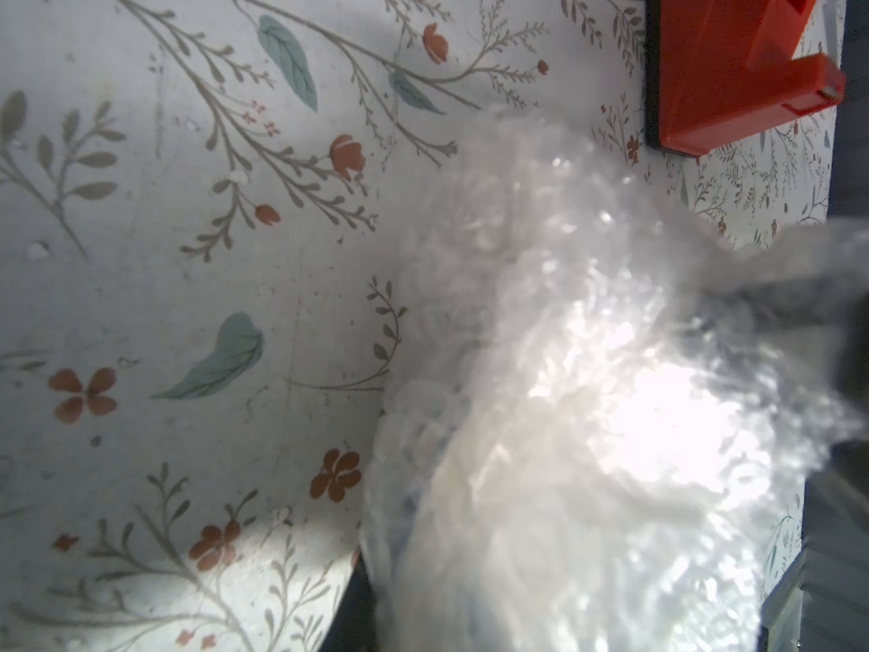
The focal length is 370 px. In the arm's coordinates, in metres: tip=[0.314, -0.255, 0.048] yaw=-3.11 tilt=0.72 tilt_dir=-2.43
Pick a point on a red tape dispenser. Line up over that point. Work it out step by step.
Red tape dispenser: pixel (725, 74)
Spot straight below the gripper: (356, 484)
Error right in the image ≈ 0.177 m
Error up in the image ≈ 0.161 m
Image right, in the arm's axes = (cos(yaw), sin(yaw)) = (cos(-3.11), sin(-3.11)) = (-1.000, -0.032)
Image up, in the arm's axes = (-sin(yaw), cos(yaw)) = (0.032, -1.000)
Move = error right × image right + error up × image up = 0.177 × (-1.000, -0.032) + 0.161 × (0.032, -1.000) = (-0.172, -0.167) m
Goal = tip + move = (0.314, -0.255) + (-0.172, -0.167) = (0.142, -0.422) m
Distance to move = √((-0.172)² + (-0.167)²) = 0.240 m
Lined up before the move (within 0.02 m)? 0.240 ≥ 0.02, so no
